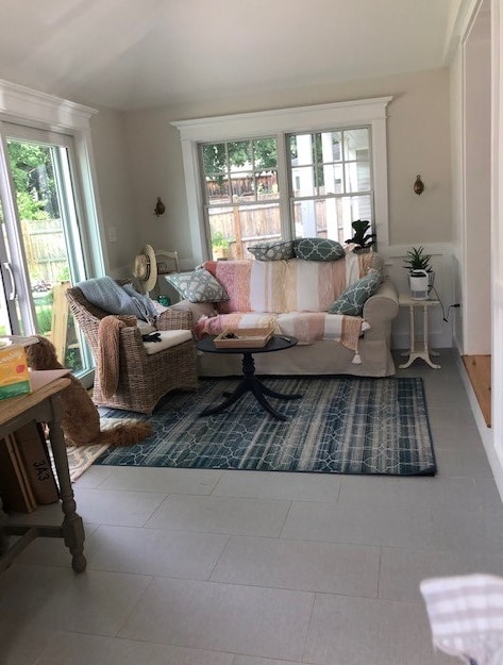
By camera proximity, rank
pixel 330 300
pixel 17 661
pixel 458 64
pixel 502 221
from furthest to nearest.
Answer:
1. pixel 330 300
2. pixel 458 64
3. pixel 502 221
4. pixel 17 661

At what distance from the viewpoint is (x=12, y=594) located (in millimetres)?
2156

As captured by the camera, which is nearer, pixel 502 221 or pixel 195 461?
pixel 502 221

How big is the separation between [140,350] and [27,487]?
1294mm

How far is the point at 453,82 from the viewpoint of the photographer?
4410 mm

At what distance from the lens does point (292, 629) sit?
6.08ft

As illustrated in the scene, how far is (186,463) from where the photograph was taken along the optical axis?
314cm

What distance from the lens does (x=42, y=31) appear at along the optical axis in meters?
3.65

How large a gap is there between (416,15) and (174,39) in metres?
1.80

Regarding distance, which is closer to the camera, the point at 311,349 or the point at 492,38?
the point at 492,38

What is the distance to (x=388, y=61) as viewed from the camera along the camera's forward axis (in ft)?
15.4

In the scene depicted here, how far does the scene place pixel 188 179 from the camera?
541cm

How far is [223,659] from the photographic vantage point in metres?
1.75

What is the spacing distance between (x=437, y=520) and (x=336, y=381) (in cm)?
200

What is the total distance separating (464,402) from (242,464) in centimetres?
155

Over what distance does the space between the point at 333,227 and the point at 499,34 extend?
3.10 metres

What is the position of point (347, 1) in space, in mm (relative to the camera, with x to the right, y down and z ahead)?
(667, -2306, 4016)

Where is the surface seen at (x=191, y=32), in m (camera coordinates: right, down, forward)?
(-0.45, -2.26, 4.34)

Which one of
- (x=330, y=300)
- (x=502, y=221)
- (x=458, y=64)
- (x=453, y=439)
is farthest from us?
(x=330, y=300)

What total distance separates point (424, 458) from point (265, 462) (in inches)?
32.5

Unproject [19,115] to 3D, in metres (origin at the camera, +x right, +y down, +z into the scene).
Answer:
(-1.56, -1.46, 3.88)

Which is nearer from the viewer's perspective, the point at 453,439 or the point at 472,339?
the point at 453,439

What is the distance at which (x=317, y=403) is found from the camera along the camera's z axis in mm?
3885
